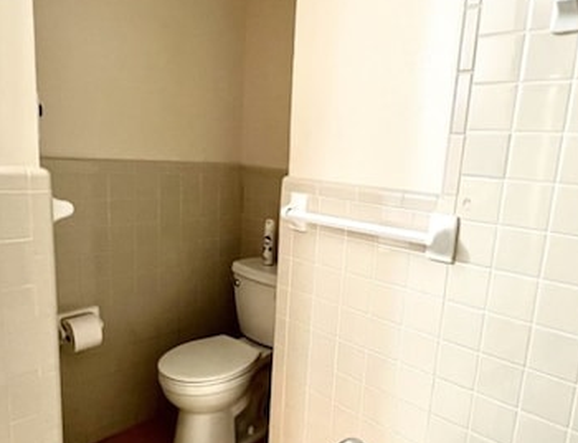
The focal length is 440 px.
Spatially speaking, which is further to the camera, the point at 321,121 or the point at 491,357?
the point at 321,121

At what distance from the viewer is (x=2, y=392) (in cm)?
109

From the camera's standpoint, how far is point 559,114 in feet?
2.83

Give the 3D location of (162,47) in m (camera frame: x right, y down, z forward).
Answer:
(-0.51, -0.72, 1.93)

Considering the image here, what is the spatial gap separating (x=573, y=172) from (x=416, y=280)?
0.45 m

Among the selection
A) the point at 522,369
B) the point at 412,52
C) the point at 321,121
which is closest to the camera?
the point at 522,369

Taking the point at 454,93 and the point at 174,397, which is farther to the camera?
the point at 174,397

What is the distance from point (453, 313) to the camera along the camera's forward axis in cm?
105

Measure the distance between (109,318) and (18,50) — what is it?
117 cm

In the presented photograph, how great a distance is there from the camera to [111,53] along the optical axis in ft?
5.90

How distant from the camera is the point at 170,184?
2020 mm

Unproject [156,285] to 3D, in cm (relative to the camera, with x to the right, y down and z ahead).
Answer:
(-57, 28, 203)

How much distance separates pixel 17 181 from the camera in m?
1.06

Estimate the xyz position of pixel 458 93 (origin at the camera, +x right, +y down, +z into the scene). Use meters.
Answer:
(0.41, -0.30, 1.01)

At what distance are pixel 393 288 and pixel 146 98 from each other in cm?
132

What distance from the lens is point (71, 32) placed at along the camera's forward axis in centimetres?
170

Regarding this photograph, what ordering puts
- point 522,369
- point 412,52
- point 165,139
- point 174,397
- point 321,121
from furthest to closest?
1. point 165,139
2. point 174,397
3. point 321,121
4. point 412,52
5. point 522,369

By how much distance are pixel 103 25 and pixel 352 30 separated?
40.7 inches

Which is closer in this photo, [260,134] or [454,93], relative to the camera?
[454,93]

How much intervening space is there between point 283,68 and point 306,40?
73 cm

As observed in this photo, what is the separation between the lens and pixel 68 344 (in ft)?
5.47

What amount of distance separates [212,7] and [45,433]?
1.76m

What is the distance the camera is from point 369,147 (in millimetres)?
1224
